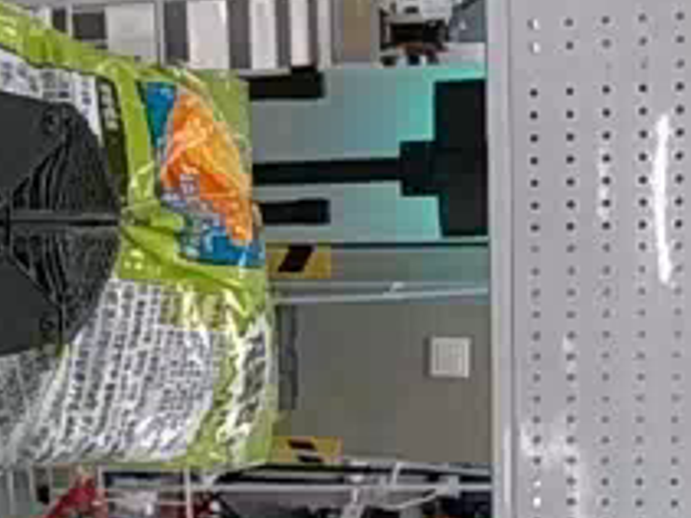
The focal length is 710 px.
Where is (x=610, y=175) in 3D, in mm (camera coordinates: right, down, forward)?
(190, -60, 502)

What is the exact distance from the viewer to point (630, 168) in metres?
0.500

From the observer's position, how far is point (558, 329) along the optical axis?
0.524m

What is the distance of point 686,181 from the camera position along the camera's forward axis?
49.8 centimetres

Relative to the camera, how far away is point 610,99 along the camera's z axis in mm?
492

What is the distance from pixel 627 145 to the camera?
0.497m

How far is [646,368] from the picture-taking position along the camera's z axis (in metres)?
0.522

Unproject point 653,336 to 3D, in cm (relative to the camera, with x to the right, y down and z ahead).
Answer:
(22.6, 5.6, 51.8)

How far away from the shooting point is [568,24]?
0.488m

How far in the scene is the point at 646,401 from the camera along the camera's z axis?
52.5cm

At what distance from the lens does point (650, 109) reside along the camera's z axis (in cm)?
49.1
